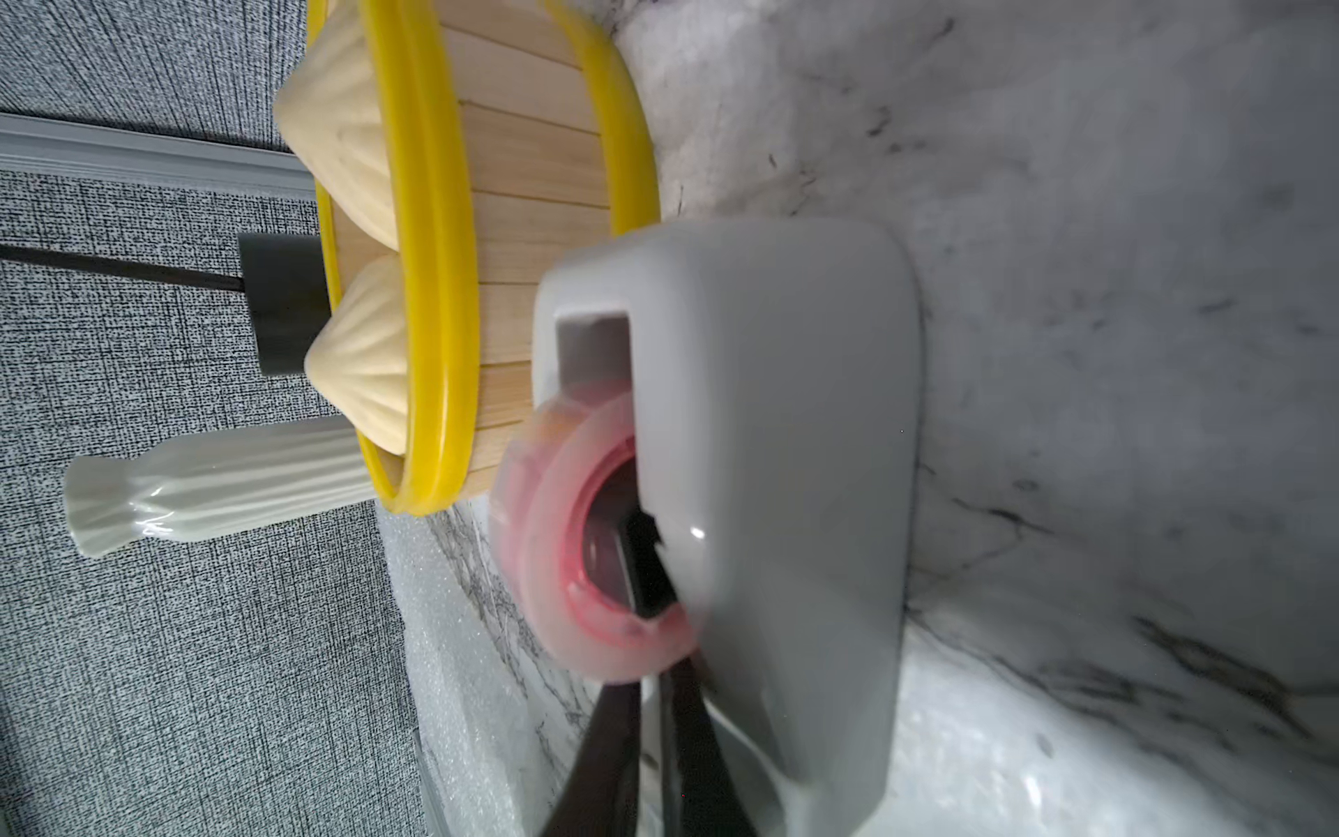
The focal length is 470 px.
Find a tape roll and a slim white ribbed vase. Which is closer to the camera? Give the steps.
Tape roll: pixel (550, 508), depth ≈ 6.5 cm
Slim white ribbed vase: pixel (217, 478), depth ≈ 26.6 cm
Depths: 6.5 < 26.6
Closer to the camera: tape roll
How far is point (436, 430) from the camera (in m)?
0.111
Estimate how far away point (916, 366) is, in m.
0.072
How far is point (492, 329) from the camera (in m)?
0.105
